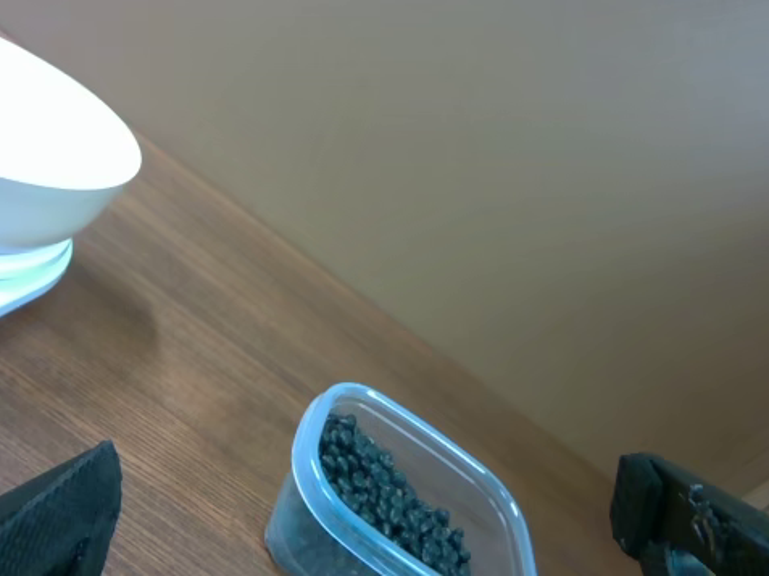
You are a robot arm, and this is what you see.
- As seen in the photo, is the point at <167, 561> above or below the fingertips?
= below
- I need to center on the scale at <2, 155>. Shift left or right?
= left
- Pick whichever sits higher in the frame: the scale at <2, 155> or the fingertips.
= the scale at <2, 155>
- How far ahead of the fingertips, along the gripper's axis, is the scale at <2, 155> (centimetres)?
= 26.8
